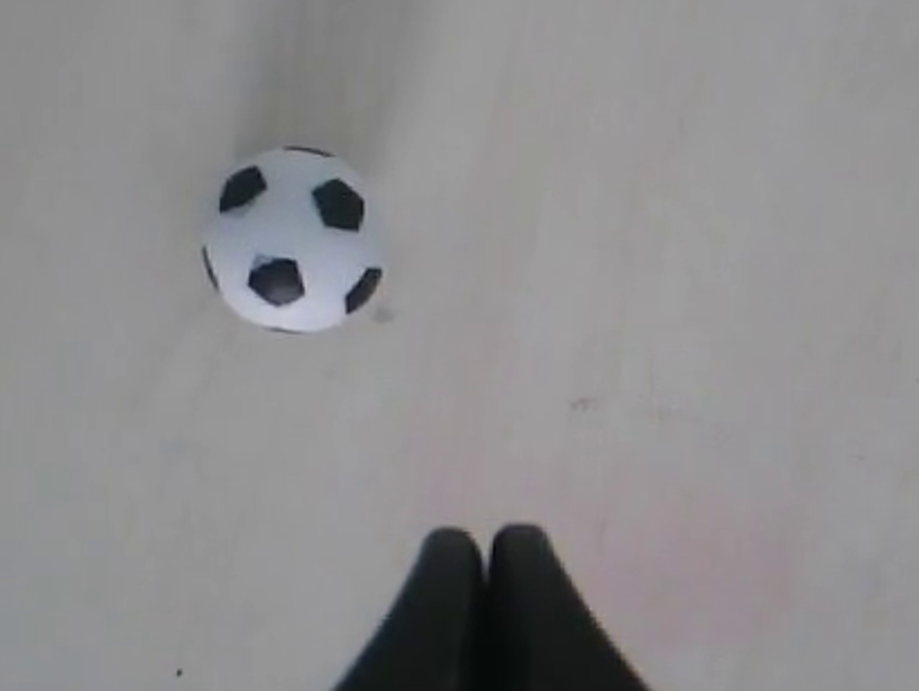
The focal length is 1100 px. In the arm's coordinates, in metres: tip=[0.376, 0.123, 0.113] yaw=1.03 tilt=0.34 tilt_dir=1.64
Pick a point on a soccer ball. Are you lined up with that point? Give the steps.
Soccer ball: at (292, 247)
Going straight down, the gripper lands at: (328, 372)
Error right in the image ≈ -0.011 m
Error up in the image ≈ 0.031 m
Image right, in the arm's axes = (cos(yaw), sin(yaw)) = (cos(1.03), sin(1.03)) = (0.515, 0.857)
Image up, in the arm's axes = (-sin(yaw), cos(yaw)) = (-0.857, 0.515)
Move = error right × image right + error up × image up = -0.011 × (0.515, 0.857) + 0.031 × (-0.857, 0.515) = (-0.032, 0.007) m
New position = tip + move = (0.376, 0.123) + (-0.032, 0.007) = (0.344, 0.130) m
Length of the move = √((-0.032)² + 0.007²) = 0.033 m
Lined up (within 0.02 m)? 0.033 ≥ 0.02, so no
